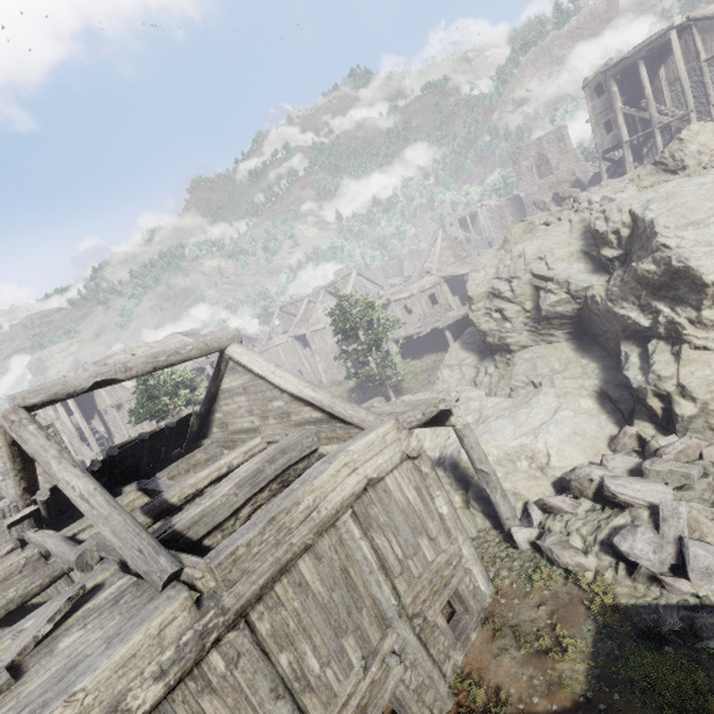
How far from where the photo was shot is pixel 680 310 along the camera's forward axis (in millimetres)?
10664

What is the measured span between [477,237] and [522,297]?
68874 mm

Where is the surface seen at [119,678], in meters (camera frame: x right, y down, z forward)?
(-2.57, 3.49, 4.51)

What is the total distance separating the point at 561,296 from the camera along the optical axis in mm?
14610

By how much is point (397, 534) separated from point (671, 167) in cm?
1697

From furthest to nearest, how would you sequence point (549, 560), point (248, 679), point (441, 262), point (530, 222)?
1. point (441, 262)
2. point (530, 222)
3. point (549, 560)
4. point (248, 679)

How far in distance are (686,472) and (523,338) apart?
8177mm

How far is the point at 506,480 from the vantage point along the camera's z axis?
12.0 m

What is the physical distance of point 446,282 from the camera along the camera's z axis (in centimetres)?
3376

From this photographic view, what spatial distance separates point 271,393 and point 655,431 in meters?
9.76

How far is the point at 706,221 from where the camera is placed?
1048 cm

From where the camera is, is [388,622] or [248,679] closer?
[248,679]

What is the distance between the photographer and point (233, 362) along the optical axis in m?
11.4

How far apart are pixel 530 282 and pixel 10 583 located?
55.6 feet

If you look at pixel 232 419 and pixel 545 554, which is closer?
pixel 545 554

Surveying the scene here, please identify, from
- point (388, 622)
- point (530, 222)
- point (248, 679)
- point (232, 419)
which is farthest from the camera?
point (530, 222)

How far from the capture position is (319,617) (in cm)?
635

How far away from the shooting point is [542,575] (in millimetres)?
9388

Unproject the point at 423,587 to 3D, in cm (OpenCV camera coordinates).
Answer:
(127, 441, 802)

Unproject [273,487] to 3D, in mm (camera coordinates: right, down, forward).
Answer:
(-1777, 2772, 9041)

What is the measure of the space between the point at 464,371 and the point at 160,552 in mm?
15864

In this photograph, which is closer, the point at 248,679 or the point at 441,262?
the point at 248,679

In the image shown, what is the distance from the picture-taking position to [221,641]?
535cm
